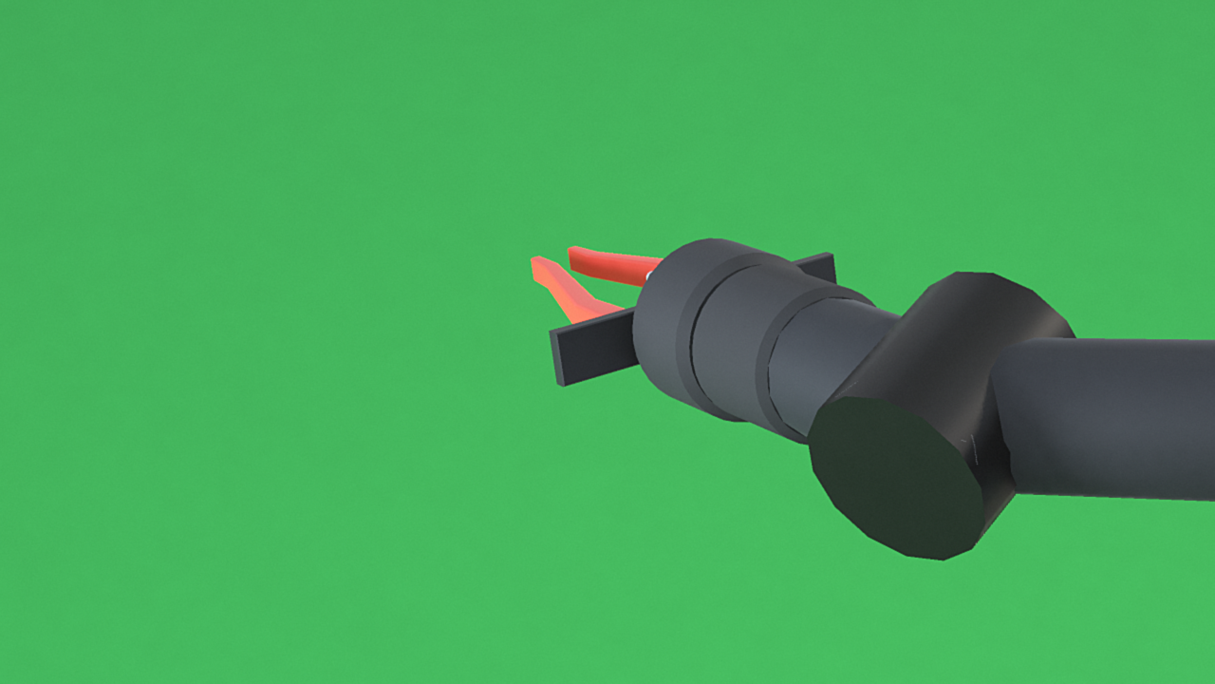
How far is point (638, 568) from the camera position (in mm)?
2685

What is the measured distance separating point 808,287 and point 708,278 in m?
0.046

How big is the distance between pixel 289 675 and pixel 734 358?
1.758m

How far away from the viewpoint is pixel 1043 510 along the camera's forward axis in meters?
2.739

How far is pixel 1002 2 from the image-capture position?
336.8 cm

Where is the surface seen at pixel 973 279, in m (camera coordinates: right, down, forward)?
(0.114, -0.019, 0.835)

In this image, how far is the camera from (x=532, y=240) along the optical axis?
3045mm

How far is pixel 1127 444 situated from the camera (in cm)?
78.5

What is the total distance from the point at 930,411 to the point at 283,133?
8.069 feet

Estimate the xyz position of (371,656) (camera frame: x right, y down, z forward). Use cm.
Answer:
(-23.0, 30.7, 260.5)

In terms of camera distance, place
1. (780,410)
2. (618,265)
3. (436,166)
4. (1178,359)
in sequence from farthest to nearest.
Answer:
(436,166), (618,265), (780,410), (1178,359)

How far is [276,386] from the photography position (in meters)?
2.877

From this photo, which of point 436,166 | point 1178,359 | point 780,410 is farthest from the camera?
point 436,166

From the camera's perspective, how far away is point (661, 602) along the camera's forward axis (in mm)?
2653

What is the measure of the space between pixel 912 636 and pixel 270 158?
1014 mm

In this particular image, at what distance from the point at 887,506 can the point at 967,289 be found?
0.073 metres

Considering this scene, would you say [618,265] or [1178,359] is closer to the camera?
[1178,359]

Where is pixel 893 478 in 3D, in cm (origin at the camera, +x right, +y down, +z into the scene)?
(8.7, 4.1, 81.3)

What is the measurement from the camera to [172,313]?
9.713ft

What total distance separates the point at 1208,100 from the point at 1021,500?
72.1 cm

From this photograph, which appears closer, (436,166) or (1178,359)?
(1178,359)

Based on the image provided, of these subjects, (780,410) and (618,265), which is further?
(618,265)

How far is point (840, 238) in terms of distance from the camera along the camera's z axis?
3045 mm
